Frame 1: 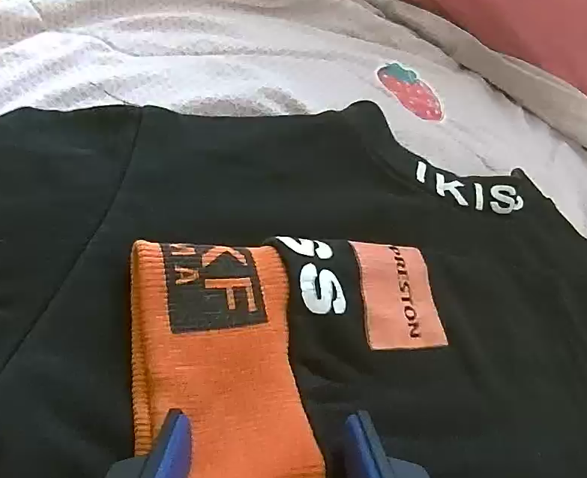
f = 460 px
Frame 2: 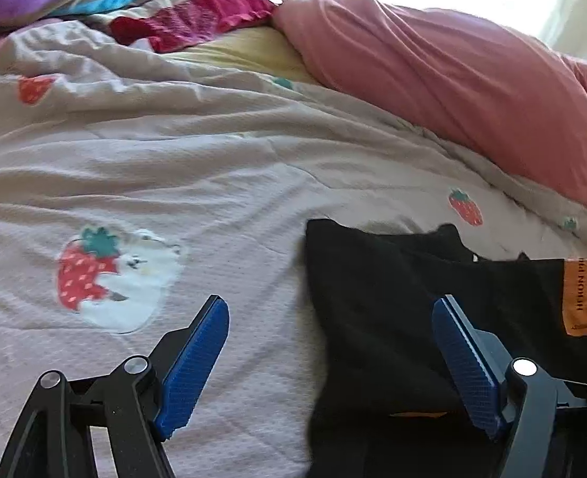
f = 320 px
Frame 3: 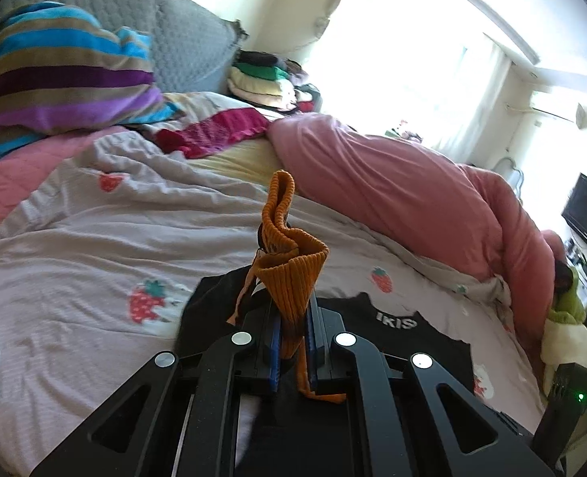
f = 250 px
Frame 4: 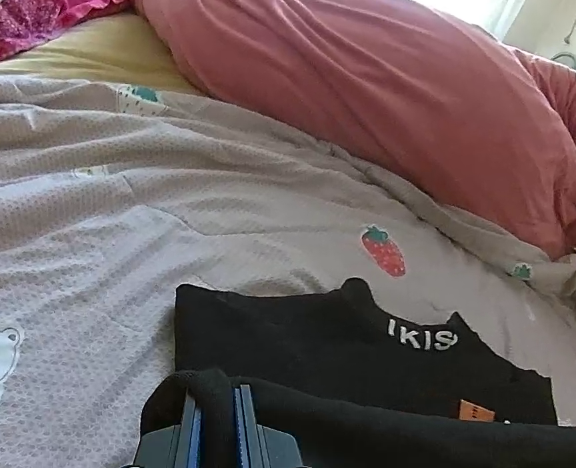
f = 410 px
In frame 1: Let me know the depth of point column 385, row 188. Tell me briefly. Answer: 23.3 cm from the camera.
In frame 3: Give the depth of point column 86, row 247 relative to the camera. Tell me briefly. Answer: Around 25.8 cm.
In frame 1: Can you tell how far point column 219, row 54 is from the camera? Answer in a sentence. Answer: The camera is 26.9 cm from point column 219, row 54.
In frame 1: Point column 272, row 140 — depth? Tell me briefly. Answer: Looks like 21.5 cm.
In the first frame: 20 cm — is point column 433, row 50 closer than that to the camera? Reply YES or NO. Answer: NO.
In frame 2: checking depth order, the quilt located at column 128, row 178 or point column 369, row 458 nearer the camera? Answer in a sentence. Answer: Point column 369, row 458 sits closer.
